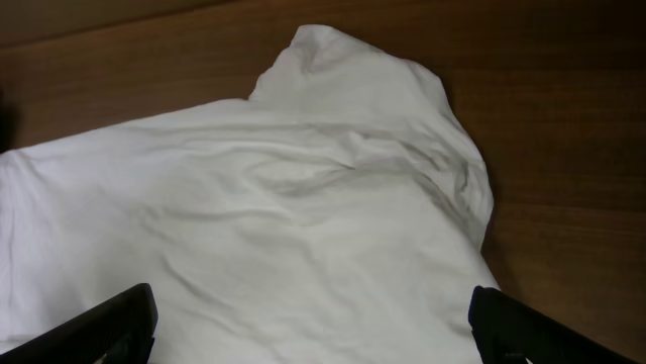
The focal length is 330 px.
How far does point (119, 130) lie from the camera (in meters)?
0.424

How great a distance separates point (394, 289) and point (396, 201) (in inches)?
3.14

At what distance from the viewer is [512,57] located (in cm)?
29.5

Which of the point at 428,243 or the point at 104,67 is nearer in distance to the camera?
the point at 428,243

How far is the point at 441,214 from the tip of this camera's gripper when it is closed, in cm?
21.3

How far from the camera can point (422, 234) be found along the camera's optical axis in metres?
0.289

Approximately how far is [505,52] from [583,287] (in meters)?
0.210

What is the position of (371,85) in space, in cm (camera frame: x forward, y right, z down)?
(31.6, 5.0, -9.2)

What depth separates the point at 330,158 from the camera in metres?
0.334

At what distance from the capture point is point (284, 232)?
1.100 ft

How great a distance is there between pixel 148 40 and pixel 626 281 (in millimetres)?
562

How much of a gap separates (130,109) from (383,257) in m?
0.367

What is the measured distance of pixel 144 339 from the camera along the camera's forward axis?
89mm

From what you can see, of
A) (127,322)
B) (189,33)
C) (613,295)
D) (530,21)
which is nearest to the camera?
(127,322)

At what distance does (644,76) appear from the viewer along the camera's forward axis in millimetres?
264

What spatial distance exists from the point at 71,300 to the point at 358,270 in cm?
37.4

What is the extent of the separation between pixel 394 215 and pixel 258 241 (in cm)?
14.2

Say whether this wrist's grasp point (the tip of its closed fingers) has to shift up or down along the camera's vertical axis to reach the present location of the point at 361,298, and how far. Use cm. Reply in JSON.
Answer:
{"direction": "down", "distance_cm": 7.5}

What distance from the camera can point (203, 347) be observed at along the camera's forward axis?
0.347 metres

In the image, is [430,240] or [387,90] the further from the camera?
[387,90]

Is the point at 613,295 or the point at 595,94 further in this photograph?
the point at 595,94

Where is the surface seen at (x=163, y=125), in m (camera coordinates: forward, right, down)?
(0.404, -0.194, -0.068)

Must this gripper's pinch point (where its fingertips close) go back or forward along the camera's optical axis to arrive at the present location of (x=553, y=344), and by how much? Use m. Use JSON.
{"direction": "back", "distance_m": 0.031}

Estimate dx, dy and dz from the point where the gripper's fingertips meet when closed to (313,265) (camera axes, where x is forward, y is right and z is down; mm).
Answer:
(227, -6, 48)

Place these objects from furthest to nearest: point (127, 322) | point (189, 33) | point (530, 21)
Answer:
1. point (189, 33)
2. point (530, 21)
3. point (127, 322)

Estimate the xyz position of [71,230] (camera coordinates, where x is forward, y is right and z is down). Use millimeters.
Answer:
(427, -328, 65)

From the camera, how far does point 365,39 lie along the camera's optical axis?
33.9cm
